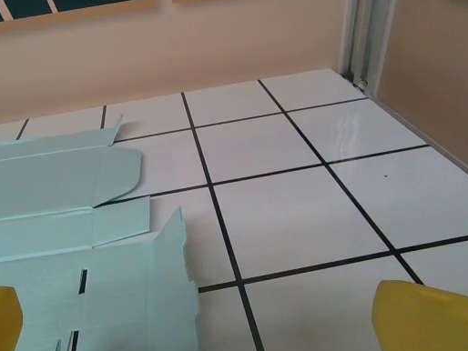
Does this frame include the paper box? Return a boolean.
=> true
